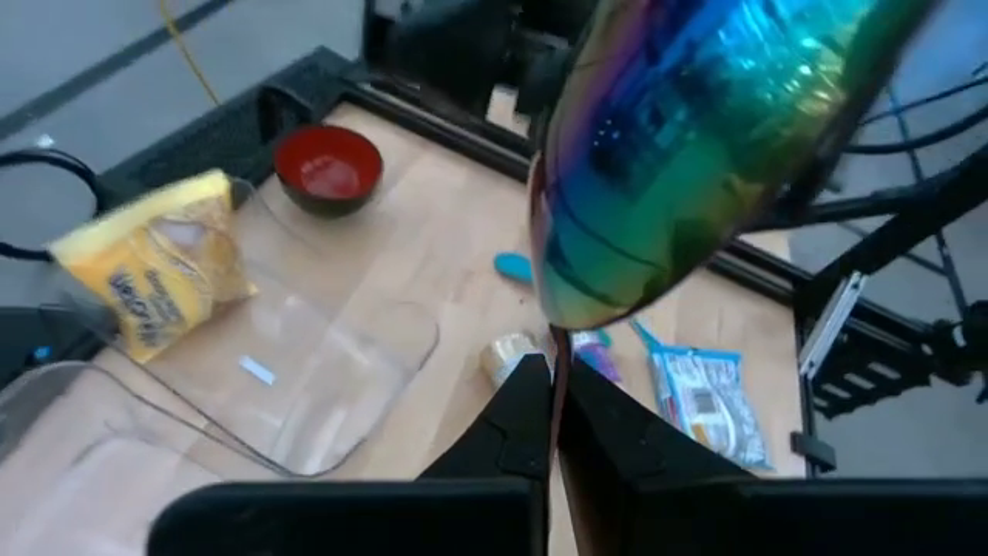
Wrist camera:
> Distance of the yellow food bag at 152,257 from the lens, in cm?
It's about 38.1 cm away.
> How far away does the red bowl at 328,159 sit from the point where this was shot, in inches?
Roughly 22.6 in.
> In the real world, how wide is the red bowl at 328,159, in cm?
11.1 cm
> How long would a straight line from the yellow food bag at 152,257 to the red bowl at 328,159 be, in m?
0.239 m or so.
